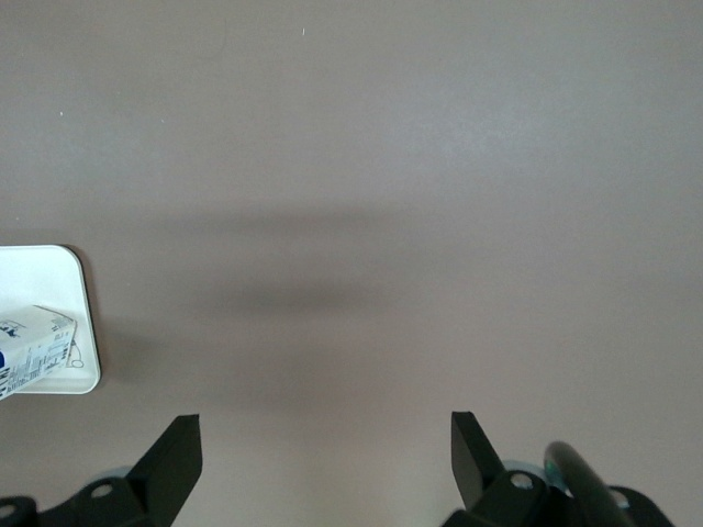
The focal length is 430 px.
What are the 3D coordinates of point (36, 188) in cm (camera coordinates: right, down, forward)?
(-42.4, -10.3, 56.2)

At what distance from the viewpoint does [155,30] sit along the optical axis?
0.502 meters

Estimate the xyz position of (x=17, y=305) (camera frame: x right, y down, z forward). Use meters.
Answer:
(-0.478, 0.057, 0.596)

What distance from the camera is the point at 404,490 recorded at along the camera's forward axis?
1.988ft

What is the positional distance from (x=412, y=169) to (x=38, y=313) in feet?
1.766

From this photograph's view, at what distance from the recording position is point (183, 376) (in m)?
0.602

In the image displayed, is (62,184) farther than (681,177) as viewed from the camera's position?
Yes

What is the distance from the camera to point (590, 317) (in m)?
0.522

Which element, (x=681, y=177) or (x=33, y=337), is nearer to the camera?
(x=681, y=177)

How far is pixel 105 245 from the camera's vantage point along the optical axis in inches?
22.44

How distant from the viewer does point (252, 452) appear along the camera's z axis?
619 millimetres

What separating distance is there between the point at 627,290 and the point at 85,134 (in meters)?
0.704

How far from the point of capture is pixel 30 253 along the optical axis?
22.68 inches

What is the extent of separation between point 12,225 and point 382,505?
25.70 inches

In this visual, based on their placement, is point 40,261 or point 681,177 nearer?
point 681,177

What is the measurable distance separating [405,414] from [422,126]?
375mm

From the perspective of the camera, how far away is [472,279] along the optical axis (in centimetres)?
52.8

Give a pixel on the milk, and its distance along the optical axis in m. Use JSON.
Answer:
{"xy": [29, 342], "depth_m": 0.520}
